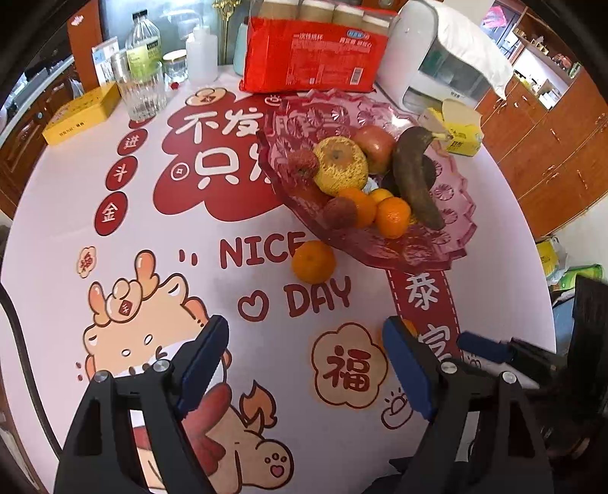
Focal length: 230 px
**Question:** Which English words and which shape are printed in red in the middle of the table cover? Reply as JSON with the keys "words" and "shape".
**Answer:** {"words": "NICE DAY", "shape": "heart"}

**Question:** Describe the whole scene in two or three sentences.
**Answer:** A table with a pale printed cover holds a pinkish-red bowl of fruit, with a red package, bottles, a glass and yellow boxes toward the back. A dark gripper with blue-tipped fingers reaches in from the bottom, and part of another dark device shows at the right. Wooden cabinets are visible in the background.

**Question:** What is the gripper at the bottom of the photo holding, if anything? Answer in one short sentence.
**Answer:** Its fingers are open and it does not appear to be holding anything.

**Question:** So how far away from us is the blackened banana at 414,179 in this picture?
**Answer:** 21.8 centimeters.

